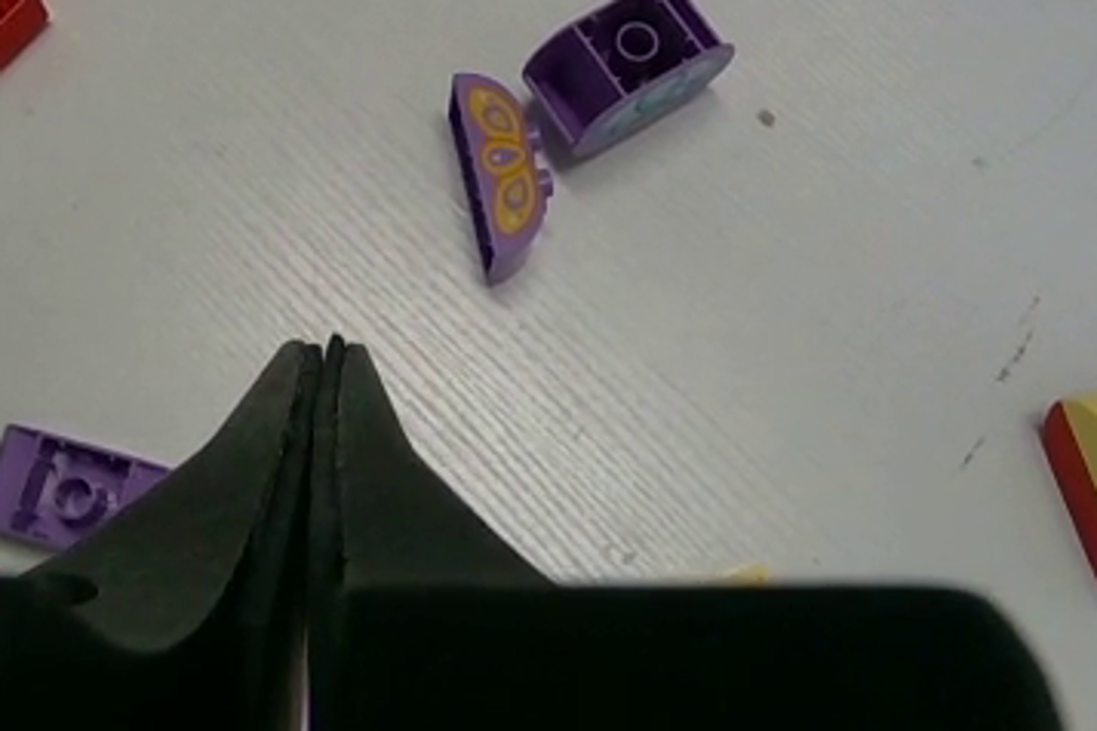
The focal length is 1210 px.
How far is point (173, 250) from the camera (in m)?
0.404
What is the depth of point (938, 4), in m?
0.430
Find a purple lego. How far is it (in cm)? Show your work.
Pixel: (643, 53)
Opposite edges: (595, 13), (657, 116)
Size in pixels = sqrt((657 - 595)**2 + (116 - 13)**2) = 120 px
True size ~ 3.9 cm
Distance = focal length * true size / size in pixels = 1210 * 3.9 / 120 = 39.3 cm
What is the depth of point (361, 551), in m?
0.085
